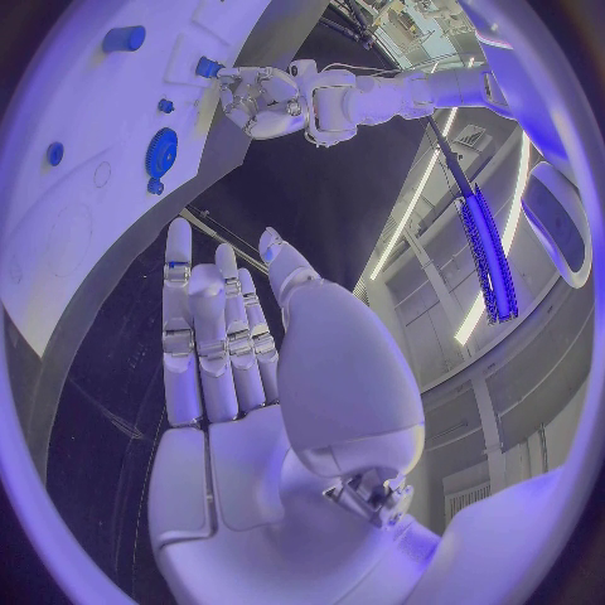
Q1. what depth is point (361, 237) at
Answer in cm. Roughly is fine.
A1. About 131 cm from the camera.

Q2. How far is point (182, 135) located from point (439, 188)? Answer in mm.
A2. About 3885 mm.

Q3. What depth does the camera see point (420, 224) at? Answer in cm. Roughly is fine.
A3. It's roughly 287 cm from the lens.

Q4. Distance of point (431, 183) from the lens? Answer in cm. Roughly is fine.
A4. Around 237 cm.

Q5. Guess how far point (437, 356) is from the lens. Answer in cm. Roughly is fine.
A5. 195 cm, roughly.

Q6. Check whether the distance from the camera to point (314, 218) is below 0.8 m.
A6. No

